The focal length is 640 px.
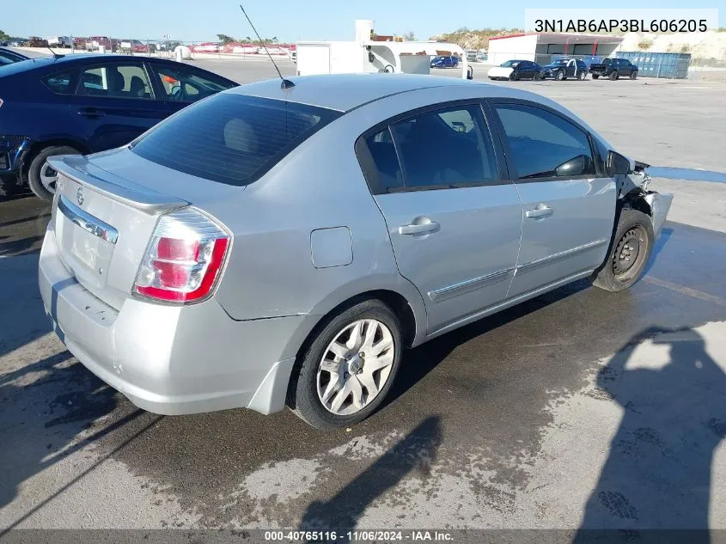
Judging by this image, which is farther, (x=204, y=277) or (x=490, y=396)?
(x=490, y=396)

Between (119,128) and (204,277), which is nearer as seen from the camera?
(204,277)

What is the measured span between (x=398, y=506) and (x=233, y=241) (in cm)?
130

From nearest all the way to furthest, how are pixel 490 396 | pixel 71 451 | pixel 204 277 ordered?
pixel 204 277
pixel 71 451
pixel 490 396

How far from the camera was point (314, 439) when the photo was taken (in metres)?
3.12

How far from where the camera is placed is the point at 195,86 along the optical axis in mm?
7637

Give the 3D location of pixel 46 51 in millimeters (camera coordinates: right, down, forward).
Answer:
(-20975, -14591, 42188)

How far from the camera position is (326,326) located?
2.90 metres

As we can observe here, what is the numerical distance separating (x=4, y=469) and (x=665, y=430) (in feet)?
10.4

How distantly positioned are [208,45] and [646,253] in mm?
68125

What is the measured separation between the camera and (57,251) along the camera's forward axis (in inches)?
128

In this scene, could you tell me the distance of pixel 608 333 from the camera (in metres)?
4.47

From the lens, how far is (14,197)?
738cm

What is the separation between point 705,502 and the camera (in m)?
2.78

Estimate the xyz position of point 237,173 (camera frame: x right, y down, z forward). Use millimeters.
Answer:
(-577, -454, 2924)

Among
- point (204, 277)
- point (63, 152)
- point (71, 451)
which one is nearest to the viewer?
point (204, 277)

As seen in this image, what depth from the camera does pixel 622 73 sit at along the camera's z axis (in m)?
43.7

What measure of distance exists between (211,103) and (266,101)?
16.7 inches

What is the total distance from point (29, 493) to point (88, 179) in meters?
1.39

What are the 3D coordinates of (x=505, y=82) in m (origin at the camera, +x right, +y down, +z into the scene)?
(8.09, -10.72, 36.06)

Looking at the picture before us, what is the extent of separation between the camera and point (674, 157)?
37.9 feet

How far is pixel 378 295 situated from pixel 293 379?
1.90 feet

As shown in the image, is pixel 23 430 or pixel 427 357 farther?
pixel 427 357
